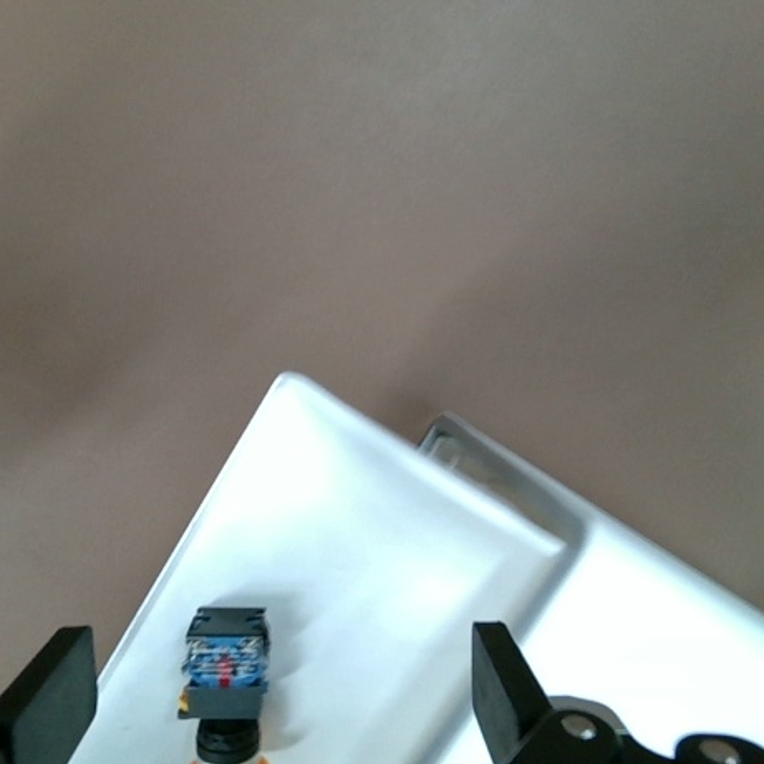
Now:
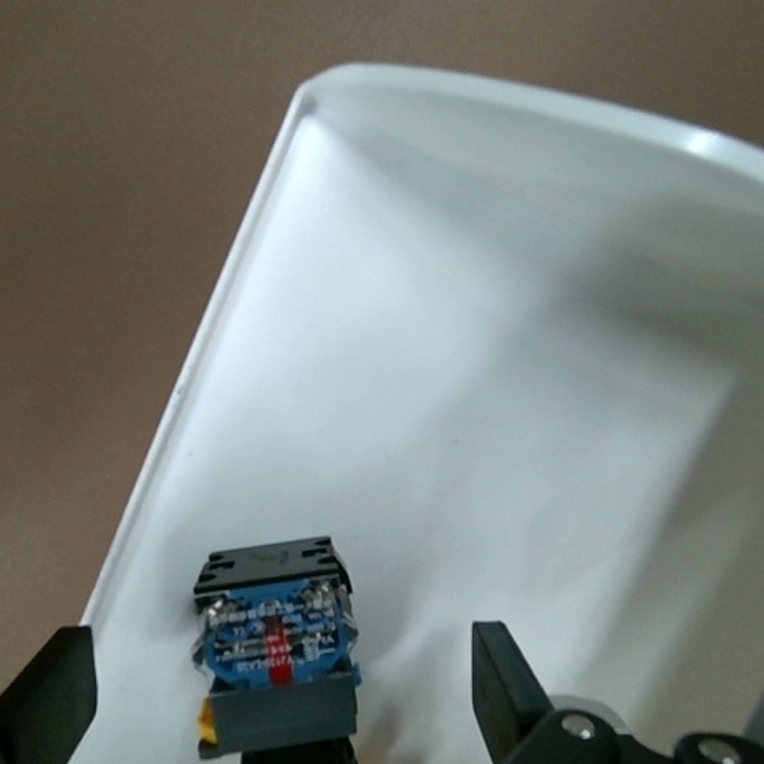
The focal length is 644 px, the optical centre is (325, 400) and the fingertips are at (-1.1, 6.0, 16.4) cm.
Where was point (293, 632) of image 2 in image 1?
[233, 663]
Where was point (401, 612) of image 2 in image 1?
[297, 656]
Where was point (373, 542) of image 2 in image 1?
[287, 616]
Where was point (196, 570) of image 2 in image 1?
[189, 618]
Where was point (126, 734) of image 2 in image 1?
[139, 698]
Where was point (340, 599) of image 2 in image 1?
[260, 649]
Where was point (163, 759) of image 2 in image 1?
[157, 715]
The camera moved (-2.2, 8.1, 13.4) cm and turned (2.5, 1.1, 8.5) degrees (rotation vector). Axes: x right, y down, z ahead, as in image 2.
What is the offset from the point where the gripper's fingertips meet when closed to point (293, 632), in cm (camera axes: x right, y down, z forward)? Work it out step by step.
Match in image 1: (233, 663)
Lens distortion: small
With the camera's turn undone = (233, 663) rotated by (-2.5, -1.1, -8.5) degrees = (261, 709)
Disparity in y = 709 - 632 = 77 px
Pixels from centre = 709 - 400 = 309 px
Depth = (focal length * move down - pixels from centre * move ahead) / disparity = (644 * 8.1 - 309 * 13.4) / 77 = (5216.4 - 4140.6) / 77 = 1075.8 / 77 = 14.0 cm
Right of the camera = (x - centre x) * depth / focal length = (293 - 325) * 14.0 / 644 = -0.7 cm
Down from the camera = (y - centre y) * depth / focal length = (632 - 400) * 14.0 / 644 = 5.0 cm
Offset = (right, down, depth) - fingertips = (-0.7, 5.0, 14.0) - (-1.1, 6.0, 16.4) = (0.4, -1.0, -2.4) cm
If I closed now, would that point be between the fingertips? maybe
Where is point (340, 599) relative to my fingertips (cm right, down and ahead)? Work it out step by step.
Match in image 1: (260, 649)
Lens distortion: small
With the camera's turn undone = (260, 649) rotated by (-2.5, -1.1, -8.5) degrees = (287, 690)
Disparity in y = 690 - 599 = 91 px
Pixels from centre = 690 - 400 = 290 px
Depth = (focal length * move down - pixels from centre * move ahead) / disparity = (644 * 8.1 - 290 * 13.4) / 91 = (5216.4 - 3886) / 91 = 1330.4 / 91 = 14.6 cm
Right of the camera = (x - centre x) * depth / focal length = (340 - 325) * 14.6 / 644 = 0.3 cm
Down from the camera = (y - centre y) * depth / focal length = (599 - 400) * 14.6 / 644 = 4.5 cm
Offset = (right, down, depth) - fingertips = (0.3, 4.5, 14.6) - (-1.1, 6.0, 16.4) = (1.4, -1.5, -1.8) cm
If I closed now, would that point be between the fingertips? maybe
